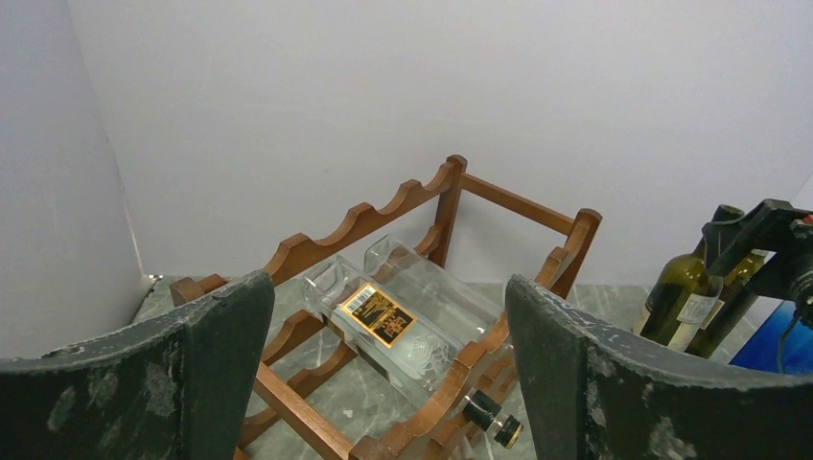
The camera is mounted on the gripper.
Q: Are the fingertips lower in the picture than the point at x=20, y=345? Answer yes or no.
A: no
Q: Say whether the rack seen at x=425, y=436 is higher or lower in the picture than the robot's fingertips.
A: lower
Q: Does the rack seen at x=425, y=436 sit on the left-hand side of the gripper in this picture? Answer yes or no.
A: no
